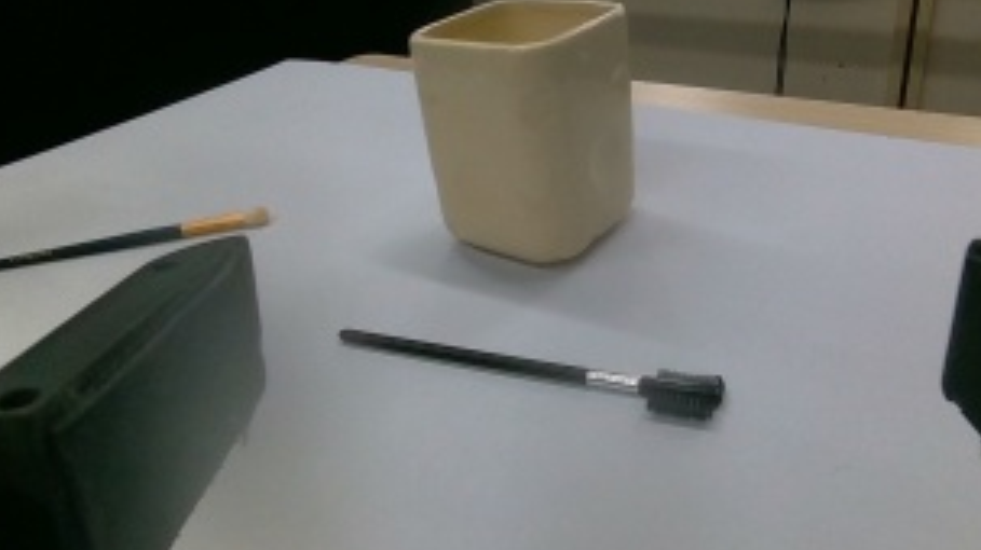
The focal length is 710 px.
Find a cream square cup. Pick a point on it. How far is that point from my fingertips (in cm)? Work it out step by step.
Where the fingertips would meet: pixel (592, 253), depth ≈ 11.2 cm
Cream square cup: pixel (529, 124), depth ≈ 29.8 cm
Ahead = object depth − fingertip depth = 29.8 − 11.2 = 18.6 cm
Right of the fingertips ≈ -1.2 cm
Down from the fingertips ≈ -4.3 cm
Total distance = √(ahead² + right² + down²) = √(18.6² + (-1.2)² + (-4.3)²) = 19.1 cm
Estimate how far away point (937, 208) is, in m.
0.350
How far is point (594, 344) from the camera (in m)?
0.287
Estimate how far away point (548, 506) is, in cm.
22.0
